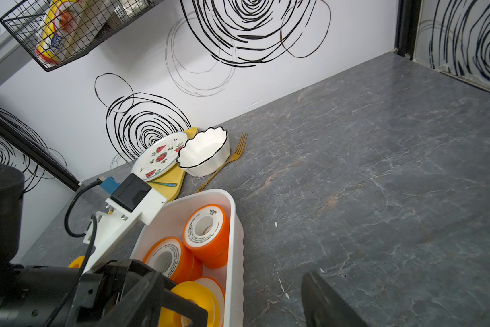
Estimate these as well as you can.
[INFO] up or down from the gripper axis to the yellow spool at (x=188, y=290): Down
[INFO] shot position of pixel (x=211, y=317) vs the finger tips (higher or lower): Lower
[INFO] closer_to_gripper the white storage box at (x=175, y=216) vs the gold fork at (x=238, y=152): The white storage box
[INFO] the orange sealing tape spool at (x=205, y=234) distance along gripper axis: 14 centimeters
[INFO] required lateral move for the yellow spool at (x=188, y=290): Left
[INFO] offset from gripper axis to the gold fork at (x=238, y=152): 1 centimeter to the right; 8 centimeters down
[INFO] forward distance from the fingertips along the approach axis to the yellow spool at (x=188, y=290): 7 centimeters
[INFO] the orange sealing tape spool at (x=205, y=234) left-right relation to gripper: Left
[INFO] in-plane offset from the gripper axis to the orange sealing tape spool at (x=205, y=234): 4 centimeters to the left; 10 centimeters down
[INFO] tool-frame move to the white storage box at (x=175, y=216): 10 centimeters to the left; 12 centimeters down; 20 centimeters forward
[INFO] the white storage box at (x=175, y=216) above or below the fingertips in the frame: Above
